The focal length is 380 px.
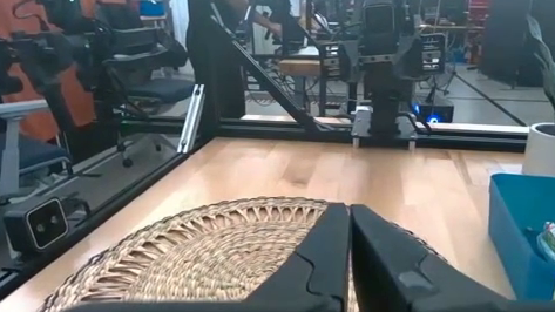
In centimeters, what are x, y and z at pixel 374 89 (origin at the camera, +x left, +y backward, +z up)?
(-18.5, -70.2, 12.5)

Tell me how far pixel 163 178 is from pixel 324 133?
1.042 feet

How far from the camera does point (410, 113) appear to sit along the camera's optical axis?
28.95 inches

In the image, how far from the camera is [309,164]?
65.2 cm

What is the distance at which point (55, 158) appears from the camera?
190.8 cm

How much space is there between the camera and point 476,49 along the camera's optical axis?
454.4 centimetres

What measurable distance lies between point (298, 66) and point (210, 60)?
4.166ft

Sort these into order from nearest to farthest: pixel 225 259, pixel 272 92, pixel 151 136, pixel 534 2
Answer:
pixel 225 259
pixel 272 92
pixel 151 136
pixel 534 2

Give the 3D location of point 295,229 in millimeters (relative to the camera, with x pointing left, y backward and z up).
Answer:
(-22, -448, -87)

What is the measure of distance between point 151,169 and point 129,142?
7.51 inches

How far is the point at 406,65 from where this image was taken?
1.783ft

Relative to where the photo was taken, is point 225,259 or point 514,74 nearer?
point 225,259

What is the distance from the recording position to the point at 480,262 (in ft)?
1.232

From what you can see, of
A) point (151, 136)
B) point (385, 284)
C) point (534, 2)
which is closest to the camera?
point (385, 284)

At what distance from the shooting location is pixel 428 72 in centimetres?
54.9

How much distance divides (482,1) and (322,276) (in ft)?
17.445

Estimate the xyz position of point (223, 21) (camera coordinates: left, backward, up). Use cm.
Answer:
(10.2, -74.9, 26.0)

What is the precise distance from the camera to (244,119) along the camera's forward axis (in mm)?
860

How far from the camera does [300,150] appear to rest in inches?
28.22

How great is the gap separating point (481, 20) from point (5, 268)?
17.074 ft

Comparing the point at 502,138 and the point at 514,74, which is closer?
the point at 502,138

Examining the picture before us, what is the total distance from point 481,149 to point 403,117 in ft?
0.529

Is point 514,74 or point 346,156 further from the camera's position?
point 514,74
